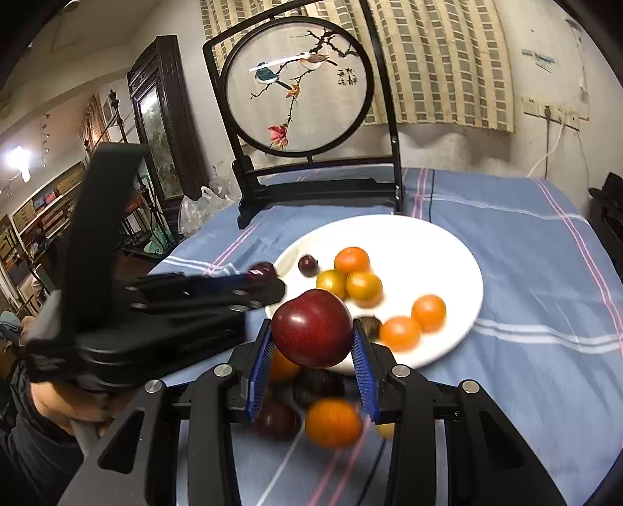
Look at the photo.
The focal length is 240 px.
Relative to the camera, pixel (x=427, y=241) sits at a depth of 30.6 cm.
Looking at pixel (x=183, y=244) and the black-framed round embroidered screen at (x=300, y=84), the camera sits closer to the black-framed round embroidered screen at (x=300, y=84).
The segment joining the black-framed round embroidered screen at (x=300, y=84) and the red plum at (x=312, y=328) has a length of 43.8 cm.
